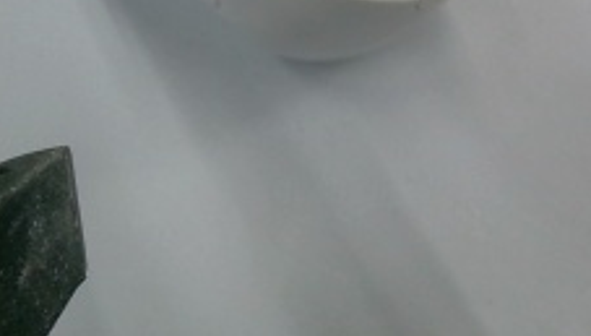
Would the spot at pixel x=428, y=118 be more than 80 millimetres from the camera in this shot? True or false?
true
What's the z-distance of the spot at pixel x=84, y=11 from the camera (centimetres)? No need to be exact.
around 18 centimetres
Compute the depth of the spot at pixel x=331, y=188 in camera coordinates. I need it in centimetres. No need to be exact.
around 16 centimetres
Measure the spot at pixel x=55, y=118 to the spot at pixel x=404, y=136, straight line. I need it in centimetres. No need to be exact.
around 10 centimetres
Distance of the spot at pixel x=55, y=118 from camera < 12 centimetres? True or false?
false
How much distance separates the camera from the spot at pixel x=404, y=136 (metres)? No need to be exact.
around 0.17 metres
